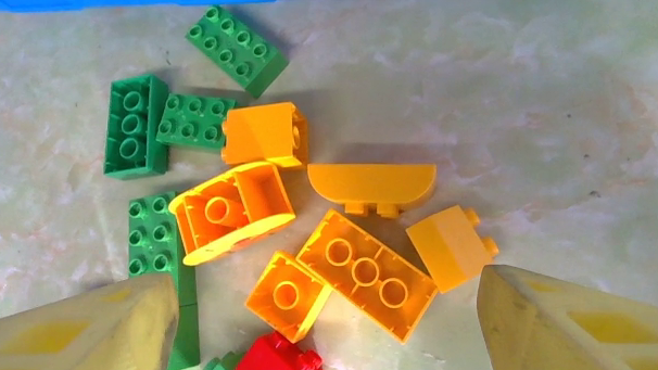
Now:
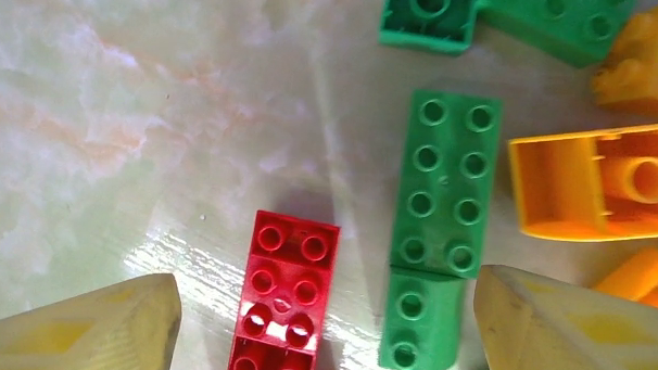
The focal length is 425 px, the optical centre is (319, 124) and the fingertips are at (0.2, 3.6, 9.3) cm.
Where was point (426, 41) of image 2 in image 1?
[132, 171]
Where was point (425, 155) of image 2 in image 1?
[133, 237]
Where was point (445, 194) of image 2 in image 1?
[151, 256]
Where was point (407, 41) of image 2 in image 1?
[123, 174]
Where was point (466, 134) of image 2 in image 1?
[154, 216]
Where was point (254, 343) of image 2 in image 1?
out of view
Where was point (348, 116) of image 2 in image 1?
[117, 229]
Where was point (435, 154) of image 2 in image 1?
[139, 234]
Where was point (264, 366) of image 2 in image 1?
out of view
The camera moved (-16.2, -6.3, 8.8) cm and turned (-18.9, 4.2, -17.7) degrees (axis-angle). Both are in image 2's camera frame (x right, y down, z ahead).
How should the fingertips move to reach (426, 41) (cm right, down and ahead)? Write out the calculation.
In image 1: (132, 171)
Lens distortion: small
With the camera's turn undone = (132, 171) rotated by (18.9, -4.2, 17.7) degrees = (102, -40)
Disparity in x = 102 - 426 = -324 px
Pixels from centre = 102 - 319 = -217 px
Depth = (focal length * move right - pixels from centre * move ahead) / disparity = (425 * (-16.2) - (-217) * 8.8) / (-324) = (-6885 - (-1909.6)) / (-324) = -4975.4 / (-324) = 15.4 cm
Right of the camera = (x - centre x) * depth / focal length = (426 - 319) * 15.4 / 425 = 3.9 cm
Down from the camera = (y - centre y) * depth / focal length = (41 - 124) * 15.4 / 425 = -3.0 cm
From the fingertips = (right, down, depth) - fingertips = (3.9, -3.0, 15.4) - (0.2, 3.6, 9.3) = (3.7, -6.6, 6.1) cm
Between the fingers? no
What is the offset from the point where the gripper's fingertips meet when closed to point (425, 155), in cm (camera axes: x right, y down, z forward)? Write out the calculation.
In image 1: (133, 237)
Lens distortion: small
With the camera's turn undone = (133, 237) rotated by (18.9, -4.2, 17.7) degrees = (92, 30)
Disparity in x = 92 - 425 = -333 px
Pixels from centre = 92 - 319 = -227 px
Depth = (focal length * move right - pixels from centre * move ahead) / disparity = (425 * (-16.2) - (-227) * 8.8) / (-333) = (-6885 - (-1997.6)) / (-333) = -4887.4 / (-333) = 14.7 cm
Right of the camera = (x - centre x) * depth / focal length = (425 - 319) * 14.7 / 425 = 3.7 cm
Down from the camera = (y - centre y) * depth / focal length = (155 - 124) * 14.7 / 425 = 1.1 cm
From the fingertips = (right, down, depth) - fingertips = (3.7, 1.1, 14.7) - (0.2, 3.6, 9.3) = (3.5, -2.5, 5.4) cm
Between the fingers? no
